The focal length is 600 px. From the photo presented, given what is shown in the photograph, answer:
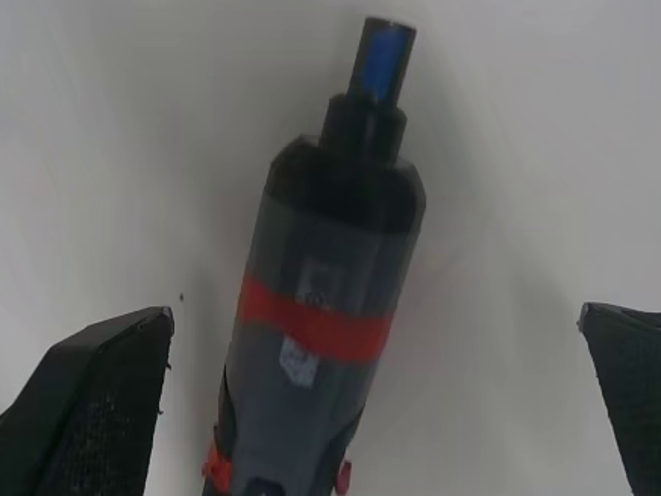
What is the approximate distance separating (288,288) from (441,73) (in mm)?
54

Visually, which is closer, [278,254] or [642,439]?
[642,439]

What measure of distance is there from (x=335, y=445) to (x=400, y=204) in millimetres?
55

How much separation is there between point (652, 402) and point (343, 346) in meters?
0.054

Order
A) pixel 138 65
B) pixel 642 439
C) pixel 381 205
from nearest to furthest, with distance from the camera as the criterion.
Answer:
pixel 642 439 < pixel 381 205 < pixel 138 65

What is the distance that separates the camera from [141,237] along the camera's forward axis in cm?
14.1

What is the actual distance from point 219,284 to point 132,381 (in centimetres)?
6.1

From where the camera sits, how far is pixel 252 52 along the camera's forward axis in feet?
0.412

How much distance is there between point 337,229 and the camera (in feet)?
0.352

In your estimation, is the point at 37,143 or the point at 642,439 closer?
the point at 642,439

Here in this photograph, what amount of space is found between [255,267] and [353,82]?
0.131 ft

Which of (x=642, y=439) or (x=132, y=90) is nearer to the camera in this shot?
(x=642, y=439)

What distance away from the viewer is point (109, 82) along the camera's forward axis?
13.1 cm

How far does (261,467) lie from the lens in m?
0.127

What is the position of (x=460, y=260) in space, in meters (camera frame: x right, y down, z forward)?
(0.029, 0.003, 0.134)

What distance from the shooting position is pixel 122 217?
140 millimetres

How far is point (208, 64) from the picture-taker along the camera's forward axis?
0.417 feet

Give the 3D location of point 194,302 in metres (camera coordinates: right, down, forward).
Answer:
(-0.033, 0.013, 0.145)

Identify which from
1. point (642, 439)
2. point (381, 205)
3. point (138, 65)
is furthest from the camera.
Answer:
point (138, 65)

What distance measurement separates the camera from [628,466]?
0.287ft

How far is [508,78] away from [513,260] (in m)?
0.039

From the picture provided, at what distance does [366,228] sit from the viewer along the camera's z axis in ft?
0.352

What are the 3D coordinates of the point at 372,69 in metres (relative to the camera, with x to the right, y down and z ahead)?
(0.007, -0.032, 0.109)
